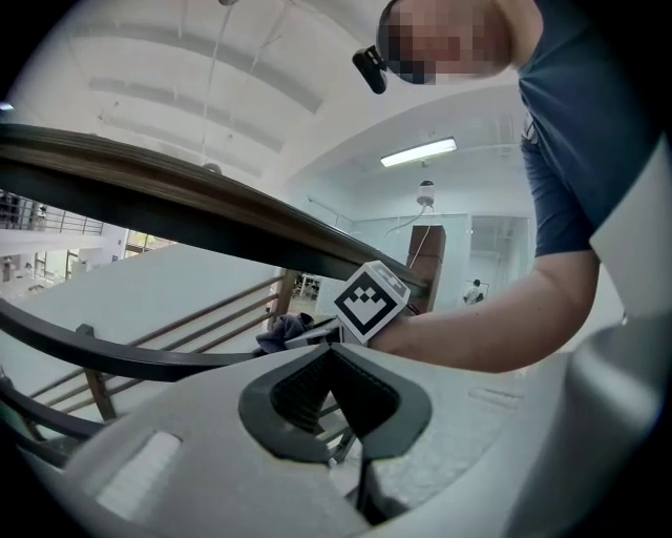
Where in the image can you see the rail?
(158,189)

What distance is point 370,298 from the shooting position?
17.1cm

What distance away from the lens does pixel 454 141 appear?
4.614 ft

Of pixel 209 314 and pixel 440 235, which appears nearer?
pixel 440 235

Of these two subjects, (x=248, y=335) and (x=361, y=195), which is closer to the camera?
(x=248, y=335)

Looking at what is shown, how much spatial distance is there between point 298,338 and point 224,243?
17.4 cm

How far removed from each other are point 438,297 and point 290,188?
113.43 inches

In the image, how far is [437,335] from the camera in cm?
16.0

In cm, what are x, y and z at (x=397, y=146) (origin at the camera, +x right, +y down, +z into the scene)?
(110.5, -214.0, 230.4)

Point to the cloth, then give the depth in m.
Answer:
[278,332], 0.249 m

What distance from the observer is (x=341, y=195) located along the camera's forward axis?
11.601 ft

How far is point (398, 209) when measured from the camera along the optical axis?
2.91 m

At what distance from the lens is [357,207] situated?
3.73m

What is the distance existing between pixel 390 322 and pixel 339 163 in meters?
1.85

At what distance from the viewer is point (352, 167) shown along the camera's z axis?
10.228 ft

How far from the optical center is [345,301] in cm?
18.0

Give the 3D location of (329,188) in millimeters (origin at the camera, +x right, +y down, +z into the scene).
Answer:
(-130, -1740, 3291)

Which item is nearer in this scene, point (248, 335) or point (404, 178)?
point (248, 335)

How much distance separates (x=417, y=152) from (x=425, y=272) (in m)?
2.21
